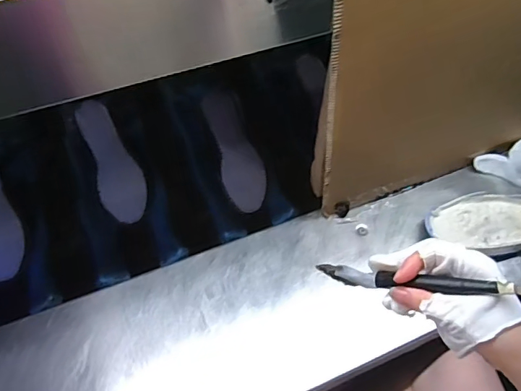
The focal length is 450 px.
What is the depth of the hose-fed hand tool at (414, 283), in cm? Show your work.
Edges: (318, 270), (514, 291)
True span across the line of sight ≈ 16.8 cm
Span in pixels = √((514 − 318)² + (291 − 270)²) = 197 px
Distance from the camera = focal length × true span ÷ span in pixels = 450 × 16.8 ÷ 197 = 38.4 cm
